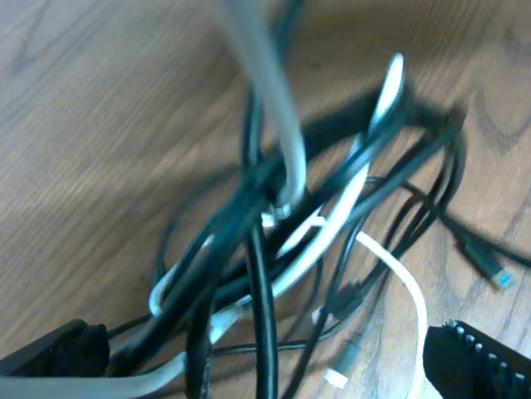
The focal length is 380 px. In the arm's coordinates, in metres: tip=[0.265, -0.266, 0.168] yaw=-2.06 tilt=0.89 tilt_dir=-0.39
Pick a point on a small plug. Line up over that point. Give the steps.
Small plug: pixel (475, 253)
Where the gripper would land: (296, 365)
Error right in the picture ≈ 0.130 m
Error up in the picture ≈ 0.074 m
Picture right, in the arm's axes = (cos(yaw), sin(yaw)) = (cos(-2.06), sin(-2.06)) = (-0.470, -0.883)
Picture up, in the arm's axes = (-sin(yaw), cos(yaw)) = (0.883, -0.470)
Move = error right × picture right + error up × picture up = 0.130 × (-0.470, -0.883) + 0.074 × (0.883, -0.470) = (0.004, -0.150) m
Target = tip + move = (0.265, -0.266) + (0.004, -0.150) = (0.269, -0.416) m
Length of the move = √(0.004² + (-0.150)²) = 0.150 m
Lined up already (within 0.02 m)? 0.150 ≥ 0.02, so no
